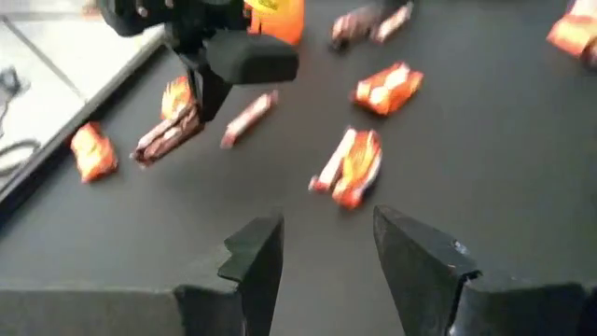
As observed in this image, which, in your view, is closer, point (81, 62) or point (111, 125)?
point (111, 125)

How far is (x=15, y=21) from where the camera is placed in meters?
3.085

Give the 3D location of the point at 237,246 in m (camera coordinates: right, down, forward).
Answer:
(-0.015, 0.018, 0.073)

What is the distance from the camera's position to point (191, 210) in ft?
0.944

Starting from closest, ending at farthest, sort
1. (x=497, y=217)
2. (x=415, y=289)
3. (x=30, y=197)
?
(x=415, y=289)
(x=497, y=217)
(x=30, y=197)

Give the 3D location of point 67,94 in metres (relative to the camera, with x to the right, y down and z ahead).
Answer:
(-1.655, -0.540, 2.122)

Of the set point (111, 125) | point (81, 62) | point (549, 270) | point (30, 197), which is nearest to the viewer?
point (549, 270)

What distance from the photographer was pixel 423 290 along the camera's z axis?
7.2cm

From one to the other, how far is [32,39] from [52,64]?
0.683 meters

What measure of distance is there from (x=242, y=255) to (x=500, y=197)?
0.862 ft

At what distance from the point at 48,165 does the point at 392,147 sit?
383mm

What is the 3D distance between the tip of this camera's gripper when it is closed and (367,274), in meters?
0.140

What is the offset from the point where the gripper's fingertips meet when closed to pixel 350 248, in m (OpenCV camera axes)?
(0.030, 0.044, 0.135)

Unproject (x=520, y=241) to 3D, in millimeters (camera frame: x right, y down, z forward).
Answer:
(169, 54, 231)

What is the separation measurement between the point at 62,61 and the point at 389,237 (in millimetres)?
3238

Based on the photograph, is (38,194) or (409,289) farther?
(38,194)

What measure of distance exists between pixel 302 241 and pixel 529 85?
313mm

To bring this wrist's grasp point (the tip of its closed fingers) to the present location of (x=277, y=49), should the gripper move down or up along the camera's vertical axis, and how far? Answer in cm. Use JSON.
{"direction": "up", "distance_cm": 10.4}

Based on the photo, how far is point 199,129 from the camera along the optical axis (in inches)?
11.86

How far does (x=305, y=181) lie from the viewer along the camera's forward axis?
0.961 feet

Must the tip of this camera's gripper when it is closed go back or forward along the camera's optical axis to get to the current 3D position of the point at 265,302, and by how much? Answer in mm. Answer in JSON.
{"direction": "back", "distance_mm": 32}

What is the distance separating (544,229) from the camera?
234mm

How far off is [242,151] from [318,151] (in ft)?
0.270

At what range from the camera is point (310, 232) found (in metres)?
0.258

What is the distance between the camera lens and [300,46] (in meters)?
0.453

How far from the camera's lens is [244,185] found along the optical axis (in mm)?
299

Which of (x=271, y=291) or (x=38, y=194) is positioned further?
(x=38, y=194)
